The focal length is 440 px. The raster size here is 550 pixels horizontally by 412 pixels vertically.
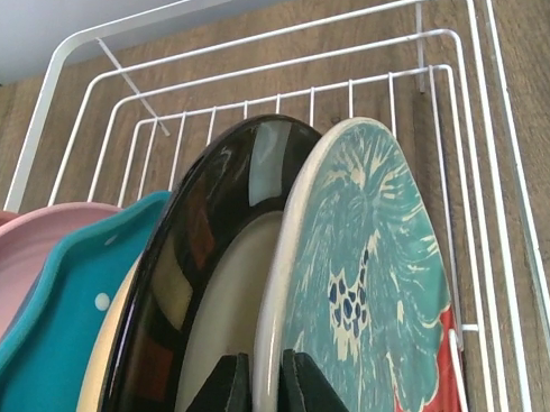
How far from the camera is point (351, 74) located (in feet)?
1.256

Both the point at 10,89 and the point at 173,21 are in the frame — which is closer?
the point at 173,21

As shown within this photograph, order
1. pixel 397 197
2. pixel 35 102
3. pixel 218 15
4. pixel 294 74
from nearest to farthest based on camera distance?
pixel 397 197
pixel 294 74
pixel 218 15
pixel 35 102

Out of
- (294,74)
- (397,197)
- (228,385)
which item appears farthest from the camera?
(294,74)

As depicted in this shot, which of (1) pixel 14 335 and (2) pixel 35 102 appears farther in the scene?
(2) pixel 35 102

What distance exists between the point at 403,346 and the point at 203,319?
0.398ft

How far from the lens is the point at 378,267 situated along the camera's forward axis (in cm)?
18.7

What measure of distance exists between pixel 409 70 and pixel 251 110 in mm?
139

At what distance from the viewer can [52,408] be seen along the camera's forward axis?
0.472 ft

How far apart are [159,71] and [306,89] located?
0.182 metres

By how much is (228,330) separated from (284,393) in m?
0.047

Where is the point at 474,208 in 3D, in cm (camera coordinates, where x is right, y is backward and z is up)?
(13.3, -29.5, -0.2)

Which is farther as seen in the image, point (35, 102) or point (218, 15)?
point (35, 102)

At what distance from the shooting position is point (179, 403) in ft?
0.344

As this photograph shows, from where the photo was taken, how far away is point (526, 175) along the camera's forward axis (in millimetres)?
295

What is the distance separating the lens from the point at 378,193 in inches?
7.00

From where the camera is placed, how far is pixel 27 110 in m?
0.533

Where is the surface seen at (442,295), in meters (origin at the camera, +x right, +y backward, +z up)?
(0.088, -0.231, -0.047)

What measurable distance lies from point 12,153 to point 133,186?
7.88 inches

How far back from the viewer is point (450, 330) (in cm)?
24.0

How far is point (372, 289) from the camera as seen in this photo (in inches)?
7.05

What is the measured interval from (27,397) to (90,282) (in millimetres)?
45

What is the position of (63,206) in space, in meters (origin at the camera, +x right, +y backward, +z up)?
(-0.098, -0.201, 0.000)
